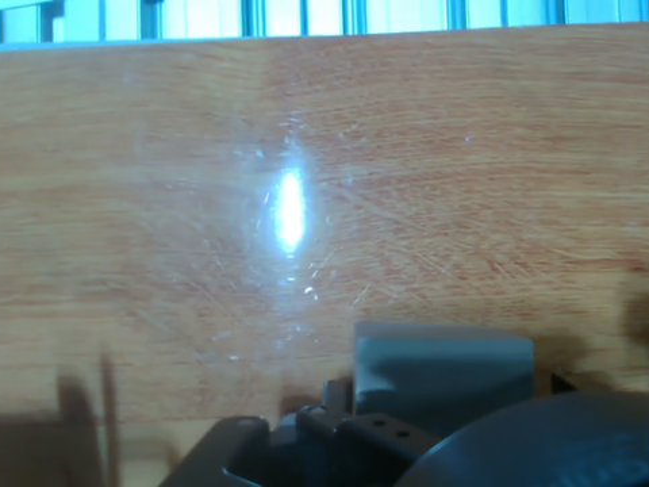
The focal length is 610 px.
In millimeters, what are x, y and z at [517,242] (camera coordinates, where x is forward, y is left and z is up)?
(268, -85, 0)

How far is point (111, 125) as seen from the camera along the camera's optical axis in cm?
27.2

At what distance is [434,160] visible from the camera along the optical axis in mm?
270

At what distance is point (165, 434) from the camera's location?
0.264 meters

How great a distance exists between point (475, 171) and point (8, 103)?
207 mm

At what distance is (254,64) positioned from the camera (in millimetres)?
273

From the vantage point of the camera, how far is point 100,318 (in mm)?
267

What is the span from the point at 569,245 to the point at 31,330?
0.777ft

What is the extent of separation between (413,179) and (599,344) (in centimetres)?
10.9

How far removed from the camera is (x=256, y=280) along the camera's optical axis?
26.8 cm

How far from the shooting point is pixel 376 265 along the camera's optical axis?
10.54 inches

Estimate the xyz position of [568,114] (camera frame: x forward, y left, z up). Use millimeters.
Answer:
(271, -109, 58)

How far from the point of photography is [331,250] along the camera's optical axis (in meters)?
0.268

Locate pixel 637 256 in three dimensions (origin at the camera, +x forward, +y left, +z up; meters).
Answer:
(0.267, -0.138, -0.006)

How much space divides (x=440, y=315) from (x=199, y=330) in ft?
0.344

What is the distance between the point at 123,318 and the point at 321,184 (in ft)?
0.339

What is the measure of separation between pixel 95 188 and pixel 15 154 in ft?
0.124

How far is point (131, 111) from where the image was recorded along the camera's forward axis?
273 millimetres
